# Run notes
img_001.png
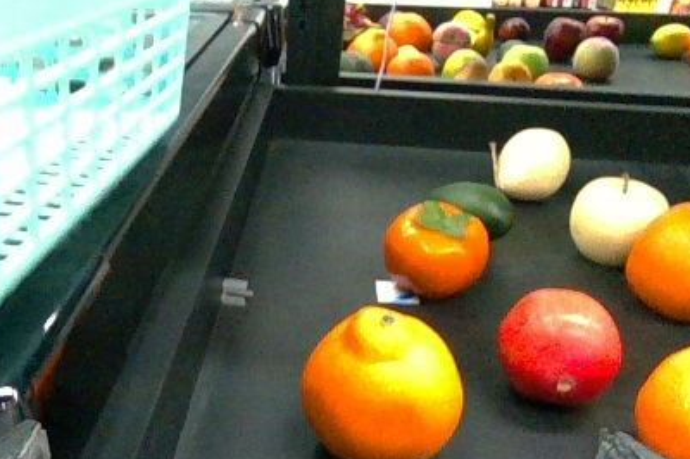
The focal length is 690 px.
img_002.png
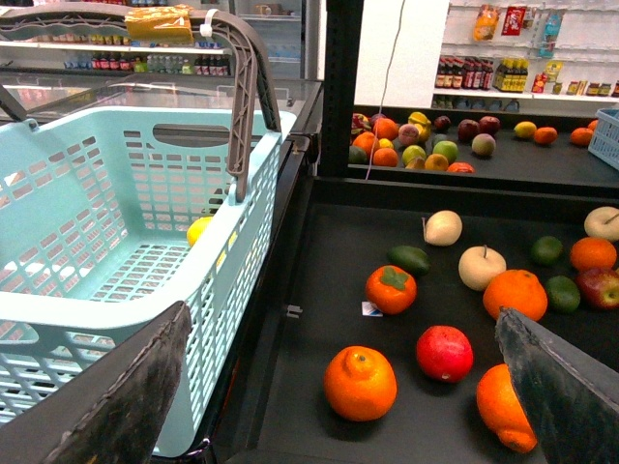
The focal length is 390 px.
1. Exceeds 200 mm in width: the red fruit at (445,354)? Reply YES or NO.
NO
